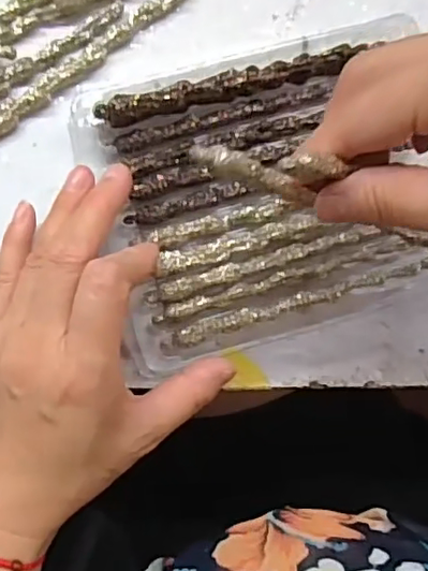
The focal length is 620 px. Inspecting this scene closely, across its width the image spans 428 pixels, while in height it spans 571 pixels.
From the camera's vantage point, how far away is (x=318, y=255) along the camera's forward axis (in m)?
0.33

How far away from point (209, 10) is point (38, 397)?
0.22 metres

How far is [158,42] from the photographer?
1.077 ft

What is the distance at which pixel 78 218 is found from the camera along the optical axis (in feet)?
0.90

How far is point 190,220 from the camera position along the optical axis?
318 mm

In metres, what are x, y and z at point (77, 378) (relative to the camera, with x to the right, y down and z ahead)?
(-0.057, 0.039, 0.254)

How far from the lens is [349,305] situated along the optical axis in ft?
1.10

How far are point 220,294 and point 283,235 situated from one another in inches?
1.74

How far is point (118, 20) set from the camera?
0.32 meters

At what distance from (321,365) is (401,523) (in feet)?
0.28

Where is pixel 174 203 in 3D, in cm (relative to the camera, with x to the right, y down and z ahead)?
(-2.1, -4.1, 31.3)

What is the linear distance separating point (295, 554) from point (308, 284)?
0.13 m

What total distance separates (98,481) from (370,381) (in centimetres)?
15.1

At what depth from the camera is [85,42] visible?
0.32 m

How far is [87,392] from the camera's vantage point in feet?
0.84

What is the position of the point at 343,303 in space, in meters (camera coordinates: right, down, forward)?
(0.066, 0.010, 0.334)

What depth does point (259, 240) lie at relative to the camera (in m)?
0.32
